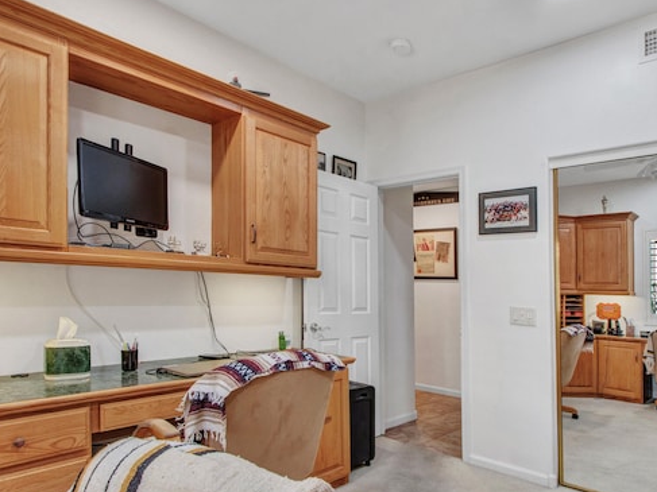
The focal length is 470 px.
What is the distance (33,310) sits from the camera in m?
2.30

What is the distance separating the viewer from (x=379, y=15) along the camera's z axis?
9.30 feet

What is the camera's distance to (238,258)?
9.17ft

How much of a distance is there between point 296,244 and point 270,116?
81 centimetres

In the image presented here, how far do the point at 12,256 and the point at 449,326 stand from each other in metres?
4.45

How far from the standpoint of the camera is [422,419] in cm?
441

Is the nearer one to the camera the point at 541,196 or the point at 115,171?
the point at 115,171

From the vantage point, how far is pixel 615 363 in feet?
9.35

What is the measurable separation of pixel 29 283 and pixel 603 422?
328 centimetres

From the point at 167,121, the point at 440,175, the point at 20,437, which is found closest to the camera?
the point at 20,437

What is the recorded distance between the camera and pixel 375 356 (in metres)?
3.85

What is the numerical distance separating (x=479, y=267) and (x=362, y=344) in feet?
3.65

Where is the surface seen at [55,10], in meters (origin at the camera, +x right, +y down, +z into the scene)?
(-1.31, -1.14, 2.44)

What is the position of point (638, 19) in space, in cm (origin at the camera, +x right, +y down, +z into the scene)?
(184, -134, 269)

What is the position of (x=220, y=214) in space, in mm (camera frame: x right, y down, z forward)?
(-650, -188, 2971)

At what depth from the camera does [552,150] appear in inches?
119

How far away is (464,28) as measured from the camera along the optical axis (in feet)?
9.60

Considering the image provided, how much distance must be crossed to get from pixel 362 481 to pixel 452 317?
279 cm

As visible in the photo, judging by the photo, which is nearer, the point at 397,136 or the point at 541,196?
the point at 541,196

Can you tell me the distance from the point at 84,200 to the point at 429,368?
14.3 ft

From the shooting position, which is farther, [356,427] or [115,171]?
[356,427]

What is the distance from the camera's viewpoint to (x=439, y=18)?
2.82 meters

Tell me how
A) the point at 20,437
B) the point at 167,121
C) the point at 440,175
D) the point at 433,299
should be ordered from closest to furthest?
1. the point at 20,437
2. the point at 167,121
3. the point at 440,175
4. the point at 433,299
